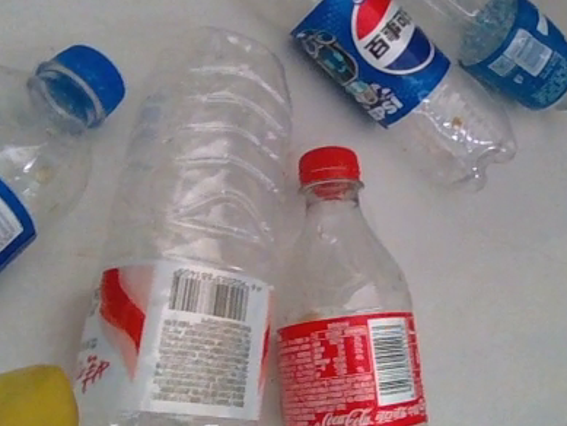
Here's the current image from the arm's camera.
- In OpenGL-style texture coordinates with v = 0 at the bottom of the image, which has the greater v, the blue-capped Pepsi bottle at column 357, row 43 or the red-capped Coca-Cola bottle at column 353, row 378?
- the blue-capped Pepsi bottle
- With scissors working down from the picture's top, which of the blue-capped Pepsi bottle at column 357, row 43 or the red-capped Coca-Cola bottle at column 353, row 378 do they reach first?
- the blue-capped Pepsi bottle
